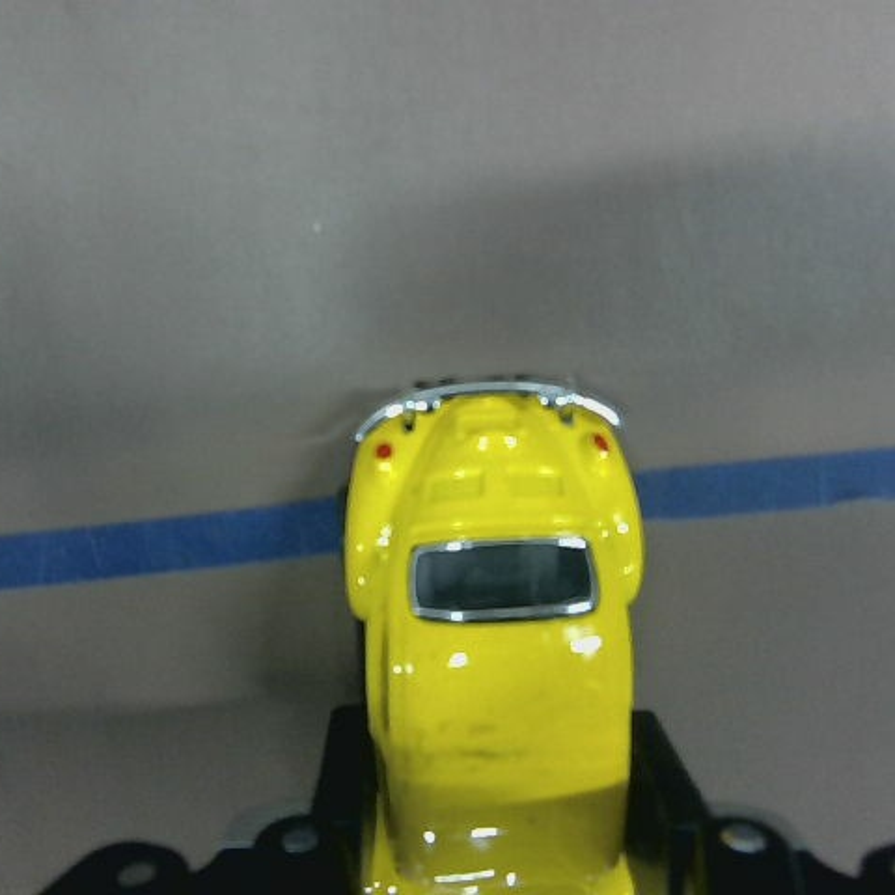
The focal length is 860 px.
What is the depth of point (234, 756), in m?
0.17
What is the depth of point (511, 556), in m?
0.13
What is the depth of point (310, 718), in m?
0.17
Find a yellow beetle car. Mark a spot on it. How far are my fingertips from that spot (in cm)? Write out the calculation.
Where the fingertips would meet: pixel (491, 760), depth ≈ 16.0 cm
Yellow beetle car: pixel (496, 526), depth ≈ 13.0 cm
Ahead = object depth − fingertip depth = 13.0 − 16.0 = -3.0 cm
Right of the fingertips ≈ -0.1 cm
Down from the fingertips ≈ -4.6 cm
Total distance = √(ahead² + right² + down²) = √((-3.0)² + (-0.1)² + (-4.6)²) = 5.5 cm
